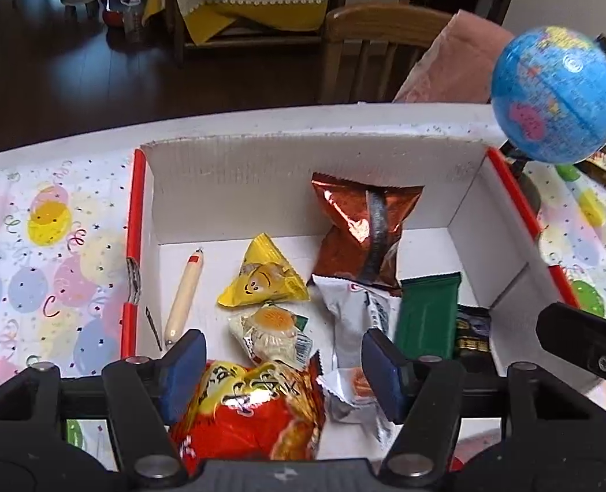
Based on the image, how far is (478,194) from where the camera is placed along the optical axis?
359mm

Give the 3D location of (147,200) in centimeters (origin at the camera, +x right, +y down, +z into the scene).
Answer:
(-10.1, -2.9, 26.9)

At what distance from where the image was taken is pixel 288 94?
1.832 meters

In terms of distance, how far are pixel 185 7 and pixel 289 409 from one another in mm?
1817

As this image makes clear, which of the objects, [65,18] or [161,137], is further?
[65,18]

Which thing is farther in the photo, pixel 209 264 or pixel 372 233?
pixel 209 264

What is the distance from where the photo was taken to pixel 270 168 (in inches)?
12.58

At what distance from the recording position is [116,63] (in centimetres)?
188.0

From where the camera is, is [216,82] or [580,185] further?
[216,82]

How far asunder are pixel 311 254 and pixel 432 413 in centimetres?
30.0

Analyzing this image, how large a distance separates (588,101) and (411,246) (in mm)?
216

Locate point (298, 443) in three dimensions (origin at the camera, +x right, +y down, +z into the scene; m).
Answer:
(-0.001, 0.109, 0.222)

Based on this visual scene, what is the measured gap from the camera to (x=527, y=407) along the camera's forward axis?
0.075m

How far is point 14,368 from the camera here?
0.883ft

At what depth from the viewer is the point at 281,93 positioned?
1833mm

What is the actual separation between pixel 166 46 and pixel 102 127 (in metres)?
0.709

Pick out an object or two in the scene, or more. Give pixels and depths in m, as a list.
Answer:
- red snack bag (252, 414): 0.220 m
- sausage stick (183, 298): 0.326 m
- yellow triangular pack (262, 278): 0.319 m
- cardboard box (307, 173): 0.329 m
- copper foil bag (364, 226): 0.322 m

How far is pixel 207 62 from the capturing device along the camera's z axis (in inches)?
76.44
